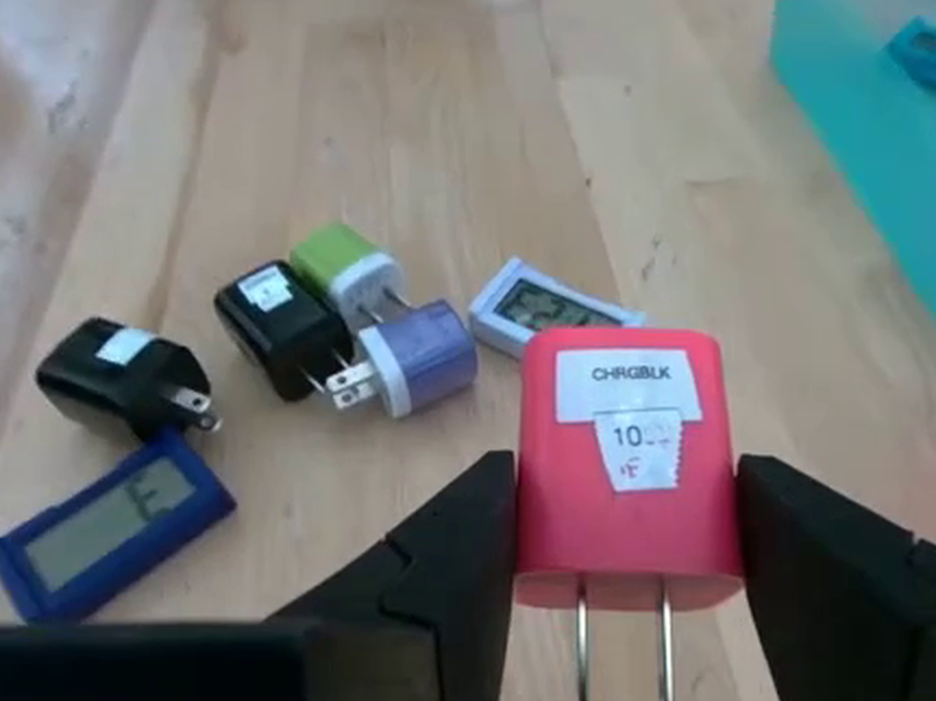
Question: Say the depth of the black adapter at column 286, row 329.
(A) 14 inches
(B) 6 inches
(C) 10 inches
Answer: C

Question: Check the length of the black adapter at column 286, row 329. (Unit: inches) Roughly is fine.
Answer: 2 inches

Question: Determine whether the black adapter at column 286, row 329 is narrower than 2 inches.
(A) No
(B) Yes
Answer: B

